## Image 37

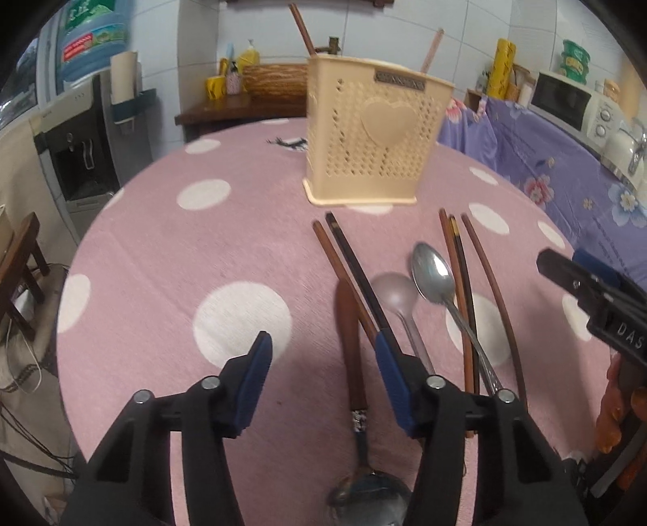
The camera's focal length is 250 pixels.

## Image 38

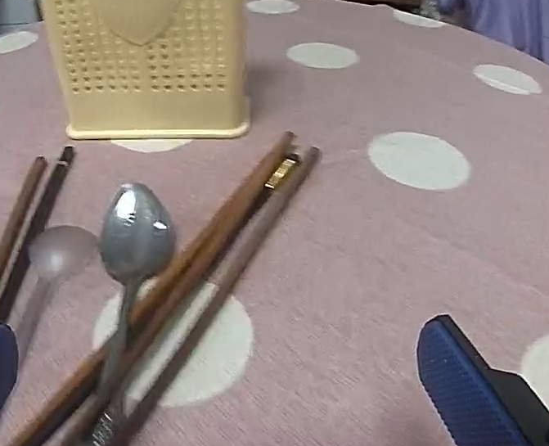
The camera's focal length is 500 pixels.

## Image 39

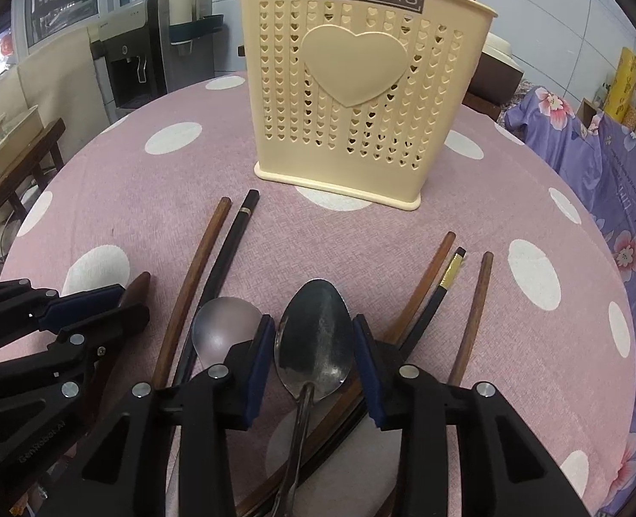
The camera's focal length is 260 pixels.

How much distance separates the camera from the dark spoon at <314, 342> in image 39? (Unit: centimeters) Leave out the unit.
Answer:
10.7
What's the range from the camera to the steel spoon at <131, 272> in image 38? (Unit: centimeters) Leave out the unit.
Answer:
23.2
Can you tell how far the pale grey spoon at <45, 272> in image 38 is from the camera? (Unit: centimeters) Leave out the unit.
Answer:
23.4
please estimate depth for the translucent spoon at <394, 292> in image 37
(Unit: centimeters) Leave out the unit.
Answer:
18.7
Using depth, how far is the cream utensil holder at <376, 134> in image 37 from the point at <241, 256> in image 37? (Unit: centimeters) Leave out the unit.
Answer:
16.6
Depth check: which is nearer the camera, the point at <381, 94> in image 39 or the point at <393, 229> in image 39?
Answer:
point at <381, 94> in image 39
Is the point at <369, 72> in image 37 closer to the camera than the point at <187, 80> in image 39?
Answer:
Yes.
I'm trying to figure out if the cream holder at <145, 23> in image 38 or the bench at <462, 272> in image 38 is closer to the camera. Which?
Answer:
bench
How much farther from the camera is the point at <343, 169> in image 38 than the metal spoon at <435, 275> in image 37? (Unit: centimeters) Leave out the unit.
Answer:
13.5
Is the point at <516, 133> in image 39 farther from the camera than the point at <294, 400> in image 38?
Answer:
Yes.
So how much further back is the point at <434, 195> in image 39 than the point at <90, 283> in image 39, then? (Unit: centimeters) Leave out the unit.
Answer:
7.4
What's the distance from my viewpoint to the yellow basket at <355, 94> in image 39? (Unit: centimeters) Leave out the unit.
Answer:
12.8
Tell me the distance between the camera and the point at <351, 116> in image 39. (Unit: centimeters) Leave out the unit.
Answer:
14.2
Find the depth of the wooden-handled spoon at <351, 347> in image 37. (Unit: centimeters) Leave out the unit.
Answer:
15.3
